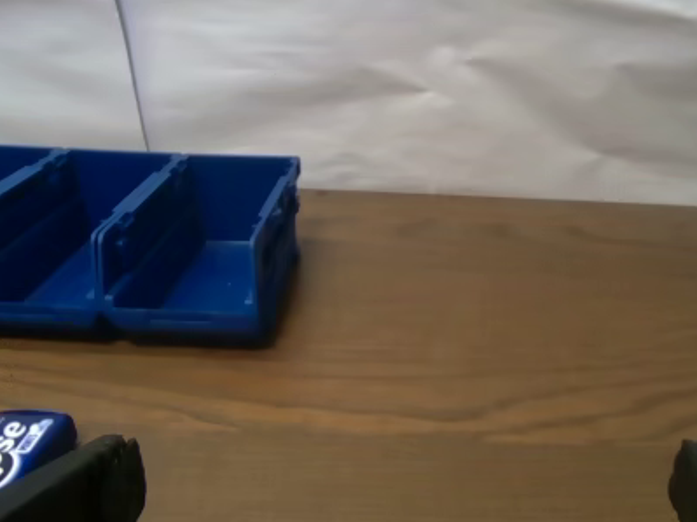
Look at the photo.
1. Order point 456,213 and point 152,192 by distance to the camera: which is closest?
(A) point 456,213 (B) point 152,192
B
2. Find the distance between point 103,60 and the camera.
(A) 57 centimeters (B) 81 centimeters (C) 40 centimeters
A
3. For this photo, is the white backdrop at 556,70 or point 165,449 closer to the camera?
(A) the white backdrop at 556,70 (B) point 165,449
B
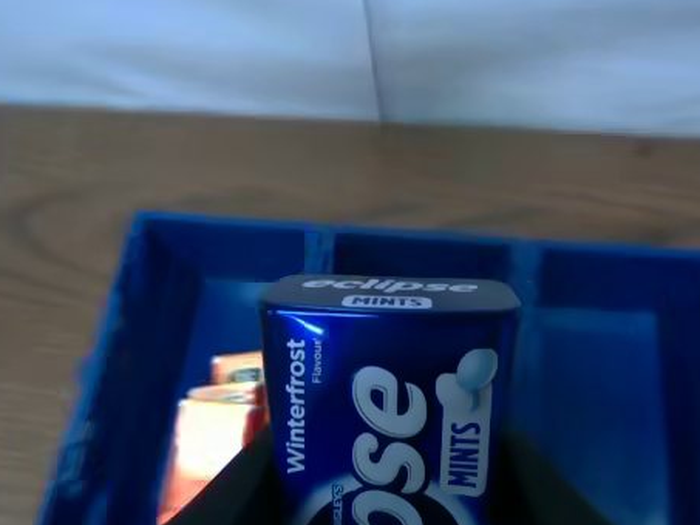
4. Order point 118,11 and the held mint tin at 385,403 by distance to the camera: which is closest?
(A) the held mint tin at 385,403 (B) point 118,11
A
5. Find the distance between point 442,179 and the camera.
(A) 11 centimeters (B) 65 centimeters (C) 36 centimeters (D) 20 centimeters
C
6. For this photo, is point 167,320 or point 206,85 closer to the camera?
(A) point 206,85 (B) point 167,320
B
